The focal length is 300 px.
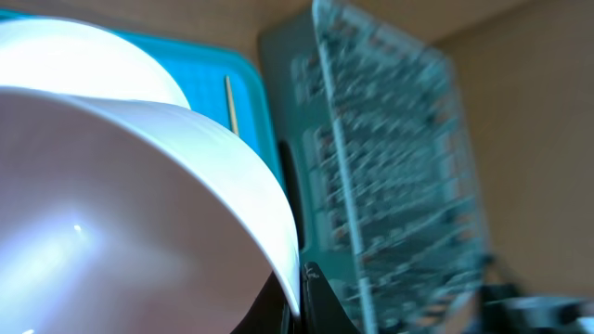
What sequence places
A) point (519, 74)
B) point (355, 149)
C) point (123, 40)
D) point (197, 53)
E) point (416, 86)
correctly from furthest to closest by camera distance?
1. point (519, 74)
2. point (416, 86)
3. point (355, 149)
4. point (197, 53)
5. point (123, 40)

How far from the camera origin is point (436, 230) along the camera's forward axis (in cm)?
62.2

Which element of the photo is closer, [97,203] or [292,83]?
[97,203]

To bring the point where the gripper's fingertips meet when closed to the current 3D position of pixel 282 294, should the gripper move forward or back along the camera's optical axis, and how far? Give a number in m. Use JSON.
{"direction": "back", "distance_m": 0.025}

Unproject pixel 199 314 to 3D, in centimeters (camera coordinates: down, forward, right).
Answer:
(6.8, 13.9, -4.6)

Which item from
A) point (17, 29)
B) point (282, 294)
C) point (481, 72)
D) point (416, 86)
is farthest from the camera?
point (481, 72)

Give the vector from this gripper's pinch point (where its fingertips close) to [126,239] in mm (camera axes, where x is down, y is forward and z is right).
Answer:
(1, 49, -82)

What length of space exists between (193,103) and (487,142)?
2.821ft

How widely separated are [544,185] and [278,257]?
38.15 inches

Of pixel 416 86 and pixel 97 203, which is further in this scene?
pixel 416 86

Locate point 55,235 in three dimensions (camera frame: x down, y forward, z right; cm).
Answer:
(2.8, 12.4, -10.1)

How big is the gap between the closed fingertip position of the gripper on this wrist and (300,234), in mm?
306

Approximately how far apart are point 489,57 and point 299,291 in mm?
1002

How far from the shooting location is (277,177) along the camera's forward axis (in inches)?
15.32

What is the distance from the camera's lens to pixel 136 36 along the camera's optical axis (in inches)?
11.56

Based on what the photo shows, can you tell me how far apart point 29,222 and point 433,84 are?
73.9 cm

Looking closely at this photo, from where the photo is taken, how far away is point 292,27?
397 millimetres

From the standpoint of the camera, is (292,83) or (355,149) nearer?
(292,83)

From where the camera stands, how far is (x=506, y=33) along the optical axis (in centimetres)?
81.0

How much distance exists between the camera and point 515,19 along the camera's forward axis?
79.1 cm

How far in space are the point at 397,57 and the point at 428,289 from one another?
439mm

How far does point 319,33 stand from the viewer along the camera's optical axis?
0.37 meters

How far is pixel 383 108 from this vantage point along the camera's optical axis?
1.819 feet

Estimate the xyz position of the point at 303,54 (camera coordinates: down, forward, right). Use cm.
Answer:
(-14.6, 38.7, 0.7)

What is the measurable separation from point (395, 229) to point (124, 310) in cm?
47.2

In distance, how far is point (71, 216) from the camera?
0.13 metres

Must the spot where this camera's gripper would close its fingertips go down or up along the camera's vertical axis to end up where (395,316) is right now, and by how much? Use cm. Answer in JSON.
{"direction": "down", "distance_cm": 20.6}
